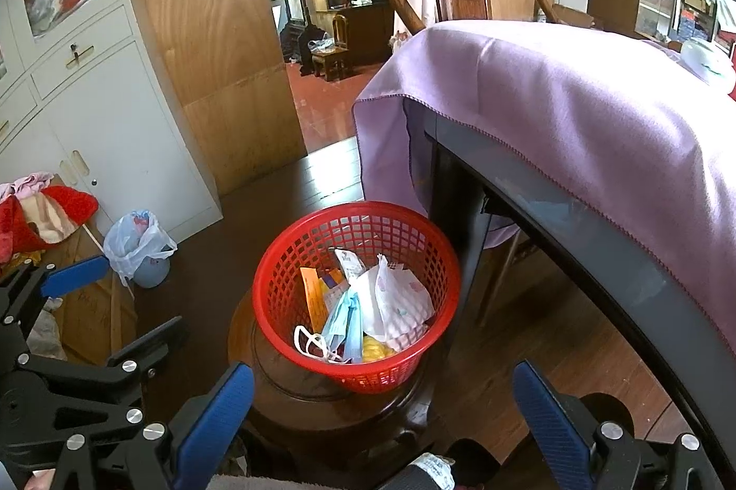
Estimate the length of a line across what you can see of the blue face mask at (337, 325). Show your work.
Real span ≈ 3.7 cm
Edge pixels: (324, 325), (361, 325)
Apparent span = 361 − 324 = 37 px
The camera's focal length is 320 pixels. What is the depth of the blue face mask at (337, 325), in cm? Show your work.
Distance = focal length × real span ÷ apparent span = 320 × 3.7 ÷ 37 = 32.0 cm
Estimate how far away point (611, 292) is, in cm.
18.3
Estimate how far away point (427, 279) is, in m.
0.373
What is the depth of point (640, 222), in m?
0.138
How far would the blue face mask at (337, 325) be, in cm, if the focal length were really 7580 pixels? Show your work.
Distance = focal length × real span ÷ apparent span = 7580 × 3.7 ÷ 37 = 758.0 cm
